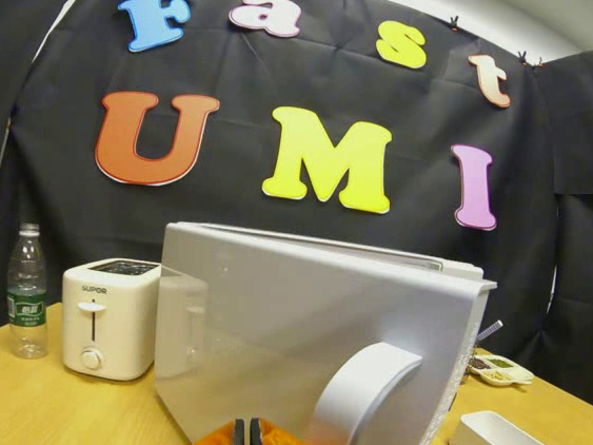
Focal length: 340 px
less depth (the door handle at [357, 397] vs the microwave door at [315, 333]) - The door handle.
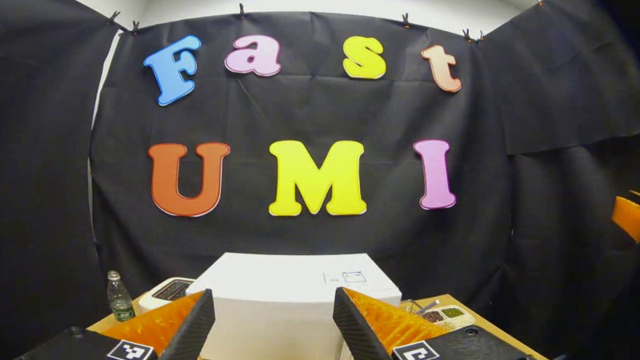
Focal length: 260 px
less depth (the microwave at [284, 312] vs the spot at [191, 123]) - The microwave at [284, 312].
